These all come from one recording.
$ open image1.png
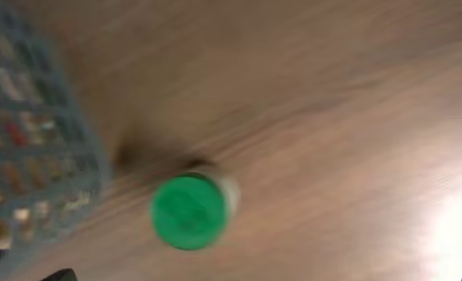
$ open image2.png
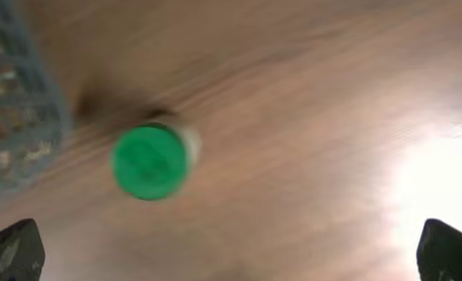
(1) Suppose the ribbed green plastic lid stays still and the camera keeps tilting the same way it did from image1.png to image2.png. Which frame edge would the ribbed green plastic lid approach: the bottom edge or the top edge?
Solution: the top edge
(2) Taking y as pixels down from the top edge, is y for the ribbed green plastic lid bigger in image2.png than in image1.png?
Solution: no
